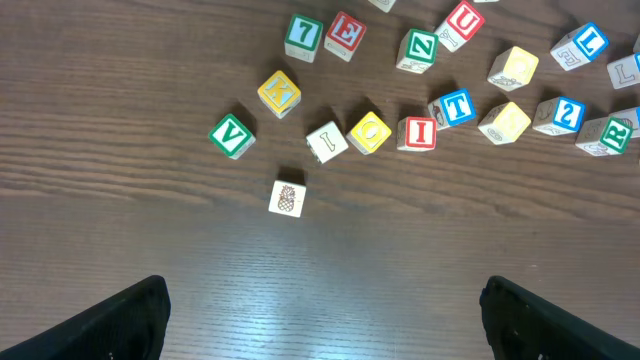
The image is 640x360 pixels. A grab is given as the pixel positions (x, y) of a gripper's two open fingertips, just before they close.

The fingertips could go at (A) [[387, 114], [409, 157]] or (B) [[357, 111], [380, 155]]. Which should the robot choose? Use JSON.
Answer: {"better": "B", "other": "slips"}

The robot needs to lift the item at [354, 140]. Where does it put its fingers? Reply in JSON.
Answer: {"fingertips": [[347, 118], [383, 152]]}

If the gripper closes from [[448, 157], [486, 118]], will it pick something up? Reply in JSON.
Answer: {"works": false, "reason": "finger_hits_object"}

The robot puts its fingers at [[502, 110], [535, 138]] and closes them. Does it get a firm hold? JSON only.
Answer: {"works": false, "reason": "finger_hits_object"}

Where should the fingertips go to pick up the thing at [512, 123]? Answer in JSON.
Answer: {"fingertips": [[490, 158], [520, 104]]}

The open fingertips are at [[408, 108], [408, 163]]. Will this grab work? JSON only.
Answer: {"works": true}

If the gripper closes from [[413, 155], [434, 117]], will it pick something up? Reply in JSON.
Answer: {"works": false, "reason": "blocked"}

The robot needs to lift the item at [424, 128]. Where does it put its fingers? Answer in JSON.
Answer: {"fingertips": [[409, 161], [415, 110]]}

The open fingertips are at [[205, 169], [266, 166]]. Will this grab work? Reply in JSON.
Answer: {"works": false, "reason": "slips"}

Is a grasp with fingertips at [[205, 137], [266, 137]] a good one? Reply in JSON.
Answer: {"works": true}

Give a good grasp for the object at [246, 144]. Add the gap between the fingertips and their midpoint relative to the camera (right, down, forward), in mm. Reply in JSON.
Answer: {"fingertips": [[216, 157], [253, 120]], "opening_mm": 52, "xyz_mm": [-86, -41, 322]}

